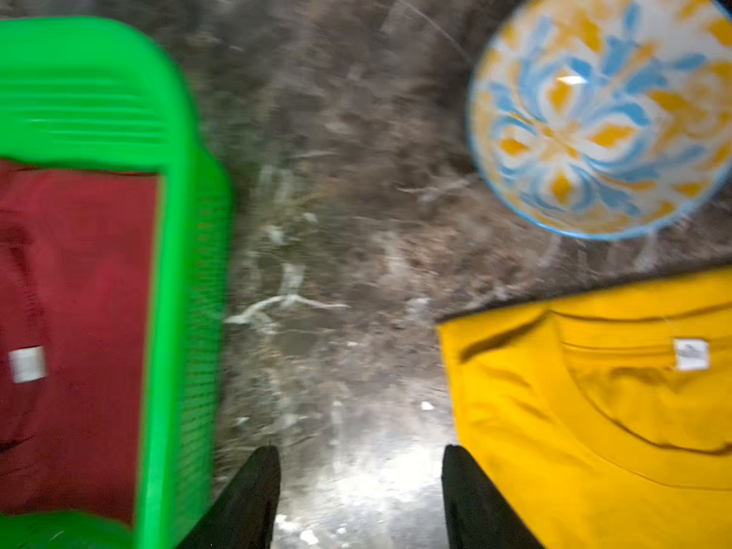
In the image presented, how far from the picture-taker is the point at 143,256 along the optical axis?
0.241m

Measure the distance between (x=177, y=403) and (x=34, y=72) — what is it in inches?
7.89

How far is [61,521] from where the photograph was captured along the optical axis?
246mm

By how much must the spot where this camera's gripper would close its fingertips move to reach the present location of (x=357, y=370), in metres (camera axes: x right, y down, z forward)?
(-0.004, 0.017, 0.140)

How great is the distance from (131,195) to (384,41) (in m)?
0.227

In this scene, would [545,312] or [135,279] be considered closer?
[545,312]

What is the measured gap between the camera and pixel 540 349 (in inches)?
7.91

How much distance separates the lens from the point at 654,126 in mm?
187

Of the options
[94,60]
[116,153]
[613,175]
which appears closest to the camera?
[94,60]

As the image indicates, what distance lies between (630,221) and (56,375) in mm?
424

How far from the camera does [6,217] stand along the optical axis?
242 mm

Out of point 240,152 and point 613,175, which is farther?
point 240,152

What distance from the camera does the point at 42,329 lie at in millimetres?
248

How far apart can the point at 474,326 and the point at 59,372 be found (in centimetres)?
34.0

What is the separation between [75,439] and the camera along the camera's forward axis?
0.251 meters

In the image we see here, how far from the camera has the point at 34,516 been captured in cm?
24.8

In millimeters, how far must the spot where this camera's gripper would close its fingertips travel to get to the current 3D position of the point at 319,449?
167

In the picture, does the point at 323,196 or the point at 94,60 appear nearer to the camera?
the point at 94,60

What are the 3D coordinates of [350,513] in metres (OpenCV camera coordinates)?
(-0.012, 0.172, 0.234)

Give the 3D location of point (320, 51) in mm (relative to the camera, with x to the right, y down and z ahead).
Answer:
(-36, -160, 240)

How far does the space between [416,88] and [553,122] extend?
3.70 inches

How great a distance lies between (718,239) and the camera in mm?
199

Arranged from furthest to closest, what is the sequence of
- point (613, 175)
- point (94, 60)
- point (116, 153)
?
1. point (116, 153)
2. point (613, 175)
3. point (94, 60)

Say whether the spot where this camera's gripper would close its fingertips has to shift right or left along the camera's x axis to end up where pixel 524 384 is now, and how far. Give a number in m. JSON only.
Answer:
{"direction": "right", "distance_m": 0.105}

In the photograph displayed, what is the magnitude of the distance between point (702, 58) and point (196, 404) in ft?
1.131

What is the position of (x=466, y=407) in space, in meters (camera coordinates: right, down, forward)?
(0.067, 0.084, 0.208)

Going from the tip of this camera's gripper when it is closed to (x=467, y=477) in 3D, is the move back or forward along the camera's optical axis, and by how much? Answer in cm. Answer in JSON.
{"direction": "back", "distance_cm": 1.7}
